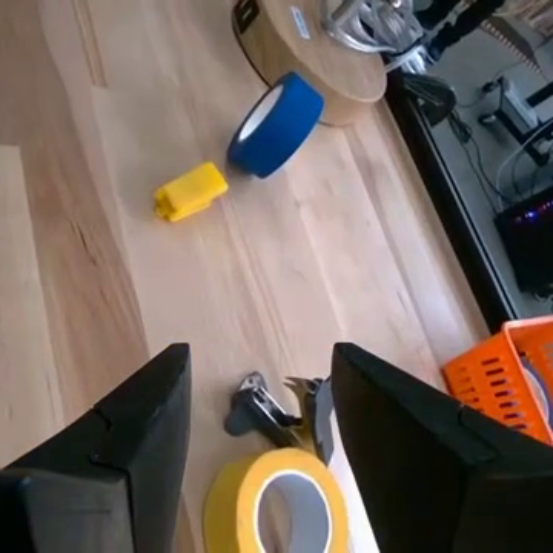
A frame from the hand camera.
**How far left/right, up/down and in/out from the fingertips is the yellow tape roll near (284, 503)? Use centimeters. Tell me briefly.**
1.8 centimetres to the right, 12.8 centimetres down and 8.9 centimetres forward.

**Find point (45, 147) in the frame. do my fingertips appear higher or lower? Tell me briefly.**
In the frame, the fingertips appear lower than point (45, 147).

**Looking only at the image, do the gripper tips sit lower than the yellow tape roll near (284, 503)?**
No.

